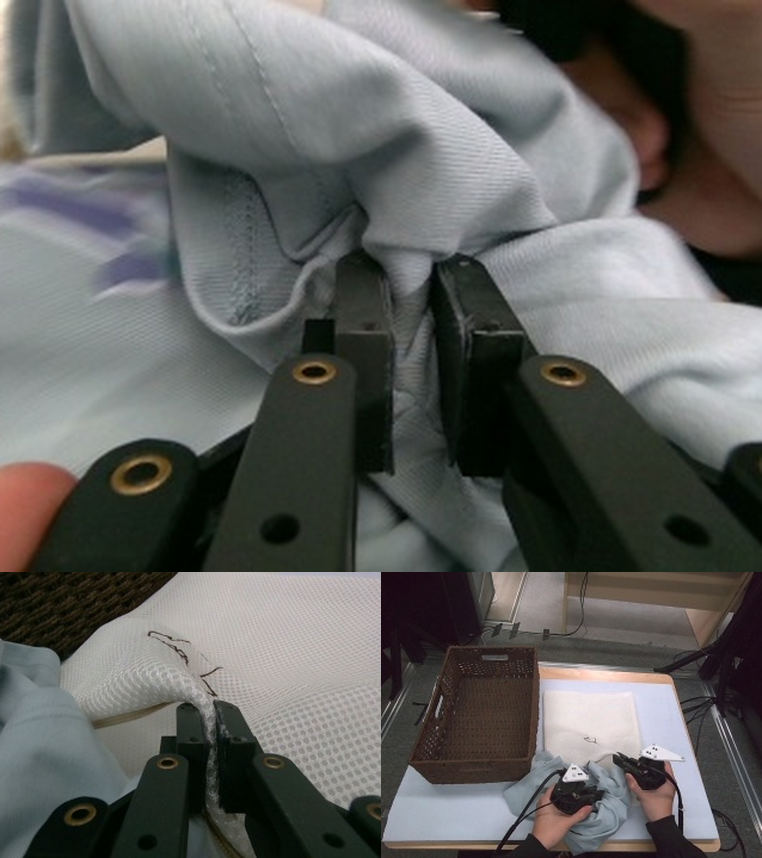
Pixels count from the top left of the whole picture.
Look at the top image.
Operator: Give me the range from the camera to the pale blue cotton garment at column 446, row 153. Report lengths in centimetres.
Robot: Around 10 centimetres.
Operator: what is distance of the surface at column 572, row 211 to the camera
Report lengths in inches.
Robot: Somewhere near 4 inches.
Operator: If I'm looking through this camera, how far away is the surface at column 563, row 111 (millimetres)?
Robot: 111 millimetres.
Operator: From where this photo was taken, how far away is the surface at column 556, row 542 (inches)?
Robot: Close to 3 inches.
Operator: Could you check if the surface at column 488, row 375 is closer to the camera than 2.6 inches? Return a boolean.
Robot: False
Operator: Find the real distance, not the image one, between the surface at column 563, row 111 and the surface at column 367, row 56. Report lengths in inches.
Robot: Close to 2 inches.
